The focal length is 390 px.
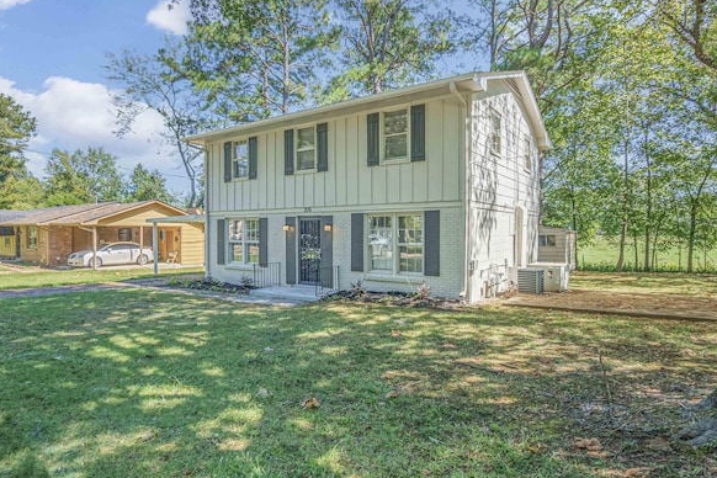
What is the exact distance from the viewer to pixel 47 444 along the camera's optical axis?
3.05 meters

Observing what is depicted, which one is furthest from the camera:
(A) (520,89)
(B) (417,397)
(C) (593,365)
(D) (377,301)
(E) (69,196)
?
(E) (69,196)

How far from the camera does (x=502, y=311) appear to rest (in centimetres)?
809

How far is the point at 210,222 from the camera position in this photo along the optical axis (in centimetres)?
1360

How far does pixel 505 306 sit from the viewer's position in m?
8.65

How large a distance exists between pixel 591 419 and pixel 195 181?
2812 centimetres

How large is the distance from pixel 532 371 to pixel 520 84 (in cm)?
938

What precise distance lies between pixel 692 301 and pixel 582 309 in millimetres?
3280

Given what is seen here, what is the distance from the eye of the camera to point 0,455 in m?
2.92

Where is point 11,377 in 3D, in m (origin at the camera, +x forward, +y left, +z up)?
(4.53, 3.87, -1.55)

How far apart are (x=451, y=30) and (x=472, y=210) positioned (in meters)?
13.5

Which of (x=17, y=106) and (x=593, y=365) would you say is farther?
(x=17, y=106)

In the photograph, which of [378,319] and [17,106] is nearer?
[378,319]

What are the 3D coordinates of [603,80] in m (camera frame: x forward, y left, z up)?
(16.55, -10.51, 6.80)

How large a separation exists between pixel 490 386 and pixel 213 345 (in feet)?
12.6

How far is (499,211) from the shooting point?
34.3 ft

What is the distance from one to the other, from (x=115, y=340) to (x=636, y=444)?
658cm

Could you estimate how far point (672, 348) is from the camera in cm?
527

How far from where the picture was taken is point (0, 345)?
19.3ft

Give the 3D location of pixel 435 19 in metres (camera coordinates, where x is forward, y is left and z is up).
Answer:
(18.27, -3.62, 10.29)

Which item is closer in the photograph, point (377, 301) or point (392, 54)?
point (377, 301)

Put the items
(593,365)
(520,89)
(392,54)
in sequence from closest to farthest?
(593,365) < (520,89) < (392,54)

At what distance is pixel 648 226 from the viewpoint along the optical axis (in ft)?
53.1
